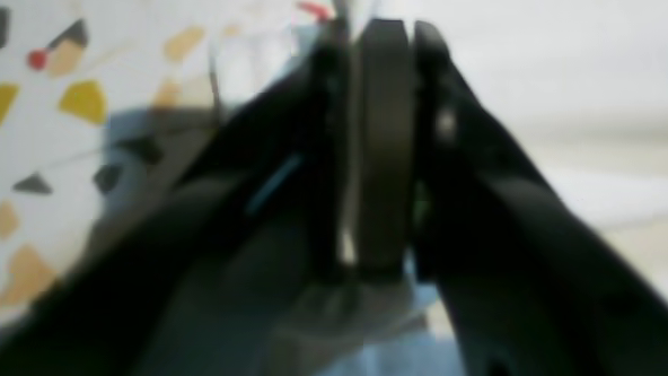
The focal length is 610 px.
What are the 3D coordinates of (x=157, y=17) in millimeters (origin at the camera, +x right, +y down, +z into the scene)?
(-48, -47, 167)

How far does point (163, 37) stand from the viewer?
0.17 m

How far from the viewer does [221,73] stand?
6.46 inches

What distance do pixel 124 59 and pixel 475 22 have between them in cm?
9.5

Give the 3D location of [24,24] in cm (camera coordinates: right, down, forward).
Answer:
(-8.5, -4.5, 17.0)

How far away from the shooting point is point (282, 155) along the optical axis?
8.5 centimetres

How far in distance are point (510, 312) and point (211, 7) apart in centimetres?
12.5

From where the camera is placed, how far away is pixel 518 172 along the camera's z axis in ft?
0.26

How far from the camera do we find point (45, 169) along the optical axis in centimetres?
16.4

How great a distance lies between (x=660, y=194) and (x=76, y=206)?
15.2 centimetres

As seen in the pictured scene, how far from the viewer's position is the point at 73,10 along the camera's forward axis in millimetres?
169

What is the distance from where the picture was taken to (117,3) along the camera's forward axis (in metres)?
0.17

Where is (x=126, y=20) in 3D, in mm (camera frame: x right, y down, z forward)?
(-57, -46, 168)

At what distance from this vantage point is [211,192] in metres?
0.08

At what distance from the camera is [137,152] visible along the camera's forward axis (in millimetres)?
163
